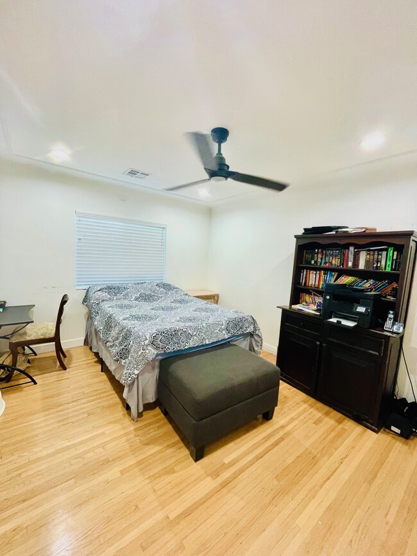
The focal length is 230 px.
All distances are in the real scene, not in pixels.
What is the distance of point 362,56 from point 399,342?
227 cm

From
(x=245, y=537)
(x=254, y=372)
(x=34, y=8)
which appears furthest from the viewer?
(x=254, y=372)

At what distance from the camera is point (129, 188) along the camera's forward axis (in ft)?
12.6

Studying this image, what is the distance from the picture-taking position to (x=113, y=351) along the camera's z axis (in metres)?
2.28

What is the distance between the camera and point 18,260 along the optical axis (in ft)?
10.2

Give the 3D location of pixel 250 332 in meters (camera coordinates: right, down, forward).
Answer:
(0.50, 0.64, 2.74)

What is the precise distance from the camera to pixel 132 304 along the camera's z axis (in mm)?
3115

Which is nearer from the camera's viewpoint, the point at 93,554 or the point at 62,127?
the point at 93,554

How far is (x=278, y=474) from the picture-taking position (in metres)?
1.65

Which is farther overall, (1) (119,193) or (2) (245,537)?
(1) (119,193)

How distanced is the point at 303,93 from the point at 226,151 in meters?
0.96

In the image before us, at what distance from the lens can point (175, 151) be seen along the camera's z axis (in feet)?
7.99

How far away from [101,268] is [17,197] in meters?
1.39

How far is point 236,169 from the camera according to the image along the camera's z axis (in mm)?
2795

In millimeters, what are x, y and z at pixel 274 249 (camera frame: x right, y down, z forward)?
(1052, -447, 3680)

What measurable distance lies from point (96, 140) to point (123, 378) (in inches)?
88.3

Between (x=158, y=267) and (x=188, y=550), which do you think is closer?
(x=188, y=550)

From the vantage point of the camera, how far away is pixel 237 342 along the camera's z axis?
8.92ft

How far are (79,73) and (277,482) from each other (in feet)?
9.65

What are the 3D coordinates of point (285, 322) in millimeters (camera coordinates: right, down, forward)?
(942, 540, 2830)

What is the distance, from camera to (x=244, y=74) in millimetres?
1373

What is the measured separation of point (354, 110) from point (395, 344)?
196cm

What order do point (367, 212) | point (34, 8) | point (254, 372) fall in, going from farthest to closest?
point (367, 212) → point (254, 372) → point (34, 8)
